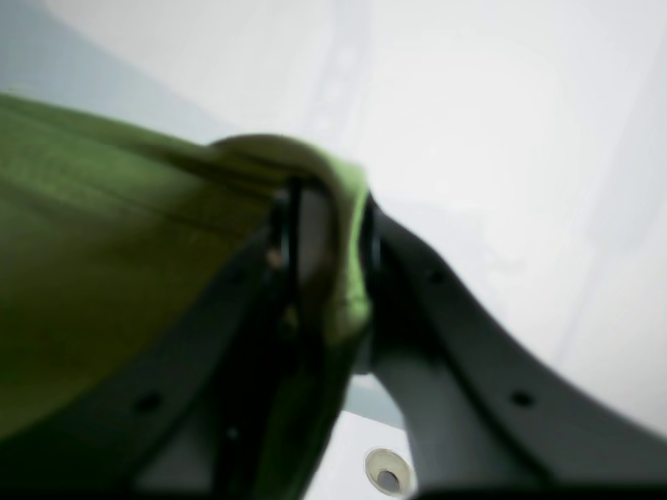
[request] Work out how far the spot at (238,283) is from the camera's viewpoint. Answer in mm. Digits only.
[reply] 85
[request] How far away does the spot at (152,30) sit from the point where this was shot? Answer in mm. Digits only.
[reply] 529
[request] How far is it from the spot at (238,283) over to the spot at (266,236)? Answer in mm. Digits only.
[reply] 15
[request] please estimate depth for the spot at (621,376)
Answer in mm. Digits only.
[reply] 747
